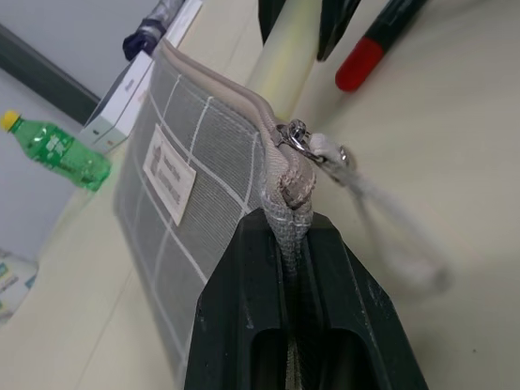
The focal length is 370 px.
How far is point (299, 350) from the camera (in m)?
0.071
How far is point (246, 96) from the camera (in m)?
0.124
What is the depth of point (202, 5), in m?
0.778
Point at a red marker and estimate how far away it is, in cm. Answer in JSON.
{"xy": [394, 18], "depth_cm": 22.5}
